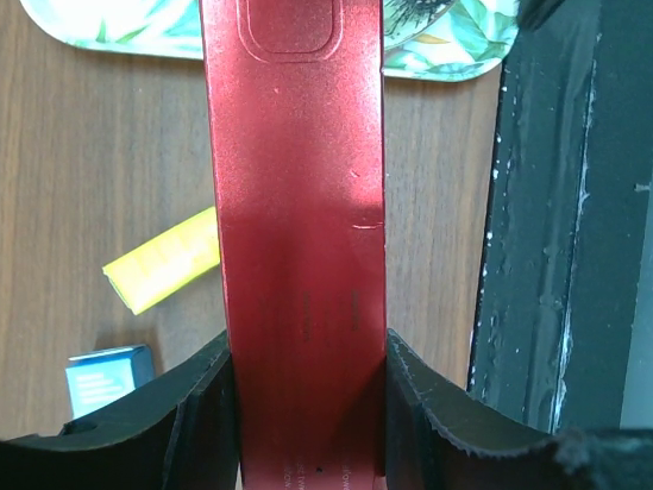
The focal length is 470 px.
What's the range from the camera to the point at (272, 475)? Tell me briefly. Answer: Roughly 11.9 centimetres from the viewpoint.
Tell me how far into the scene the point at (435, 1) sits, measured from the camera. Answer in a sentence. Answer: It's roughly 28.6 centimetres from the lens.
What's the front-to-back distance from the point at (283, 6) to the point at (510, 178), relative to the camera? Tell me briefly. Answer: Estimated 20.8 centimetres.
